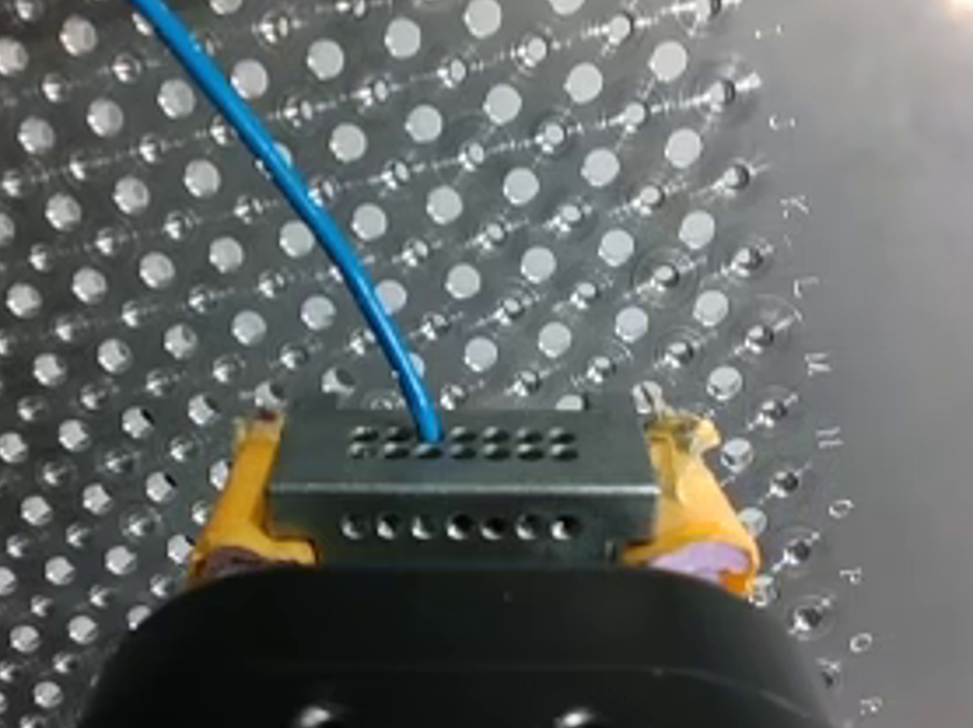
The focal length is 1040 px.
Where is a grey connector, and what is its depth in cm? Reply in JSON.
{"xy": [453, 460], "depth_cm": 11.9}
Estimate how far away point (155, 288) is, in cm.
28.3
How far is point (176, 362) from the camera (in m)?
0.289
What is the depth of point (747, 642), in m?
0.083
